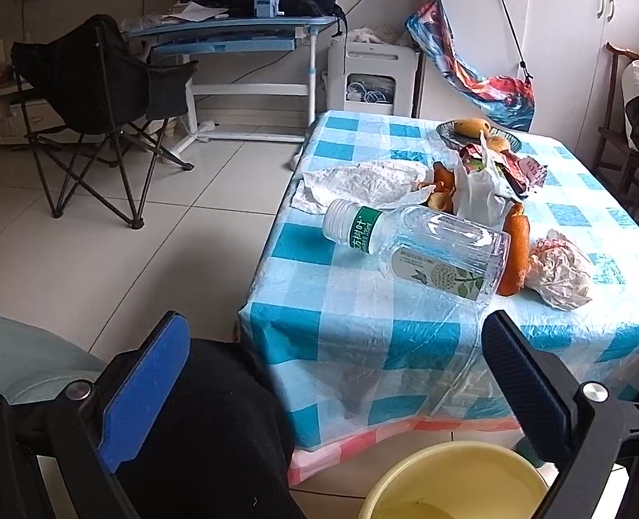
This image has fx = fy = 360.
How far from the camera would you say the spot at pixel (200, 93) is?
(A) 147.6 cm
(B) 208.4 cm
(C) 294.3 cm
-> A
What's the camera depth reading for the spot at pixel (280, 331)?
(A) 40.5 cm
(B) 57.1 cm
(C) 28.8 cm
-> C
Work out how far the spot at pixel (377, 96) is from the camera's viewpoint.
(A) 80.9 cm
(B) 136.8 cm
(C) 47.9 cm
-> B
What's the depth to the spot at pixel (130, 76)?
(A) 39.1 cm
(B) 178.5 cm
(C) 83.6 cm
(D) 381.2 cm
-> C
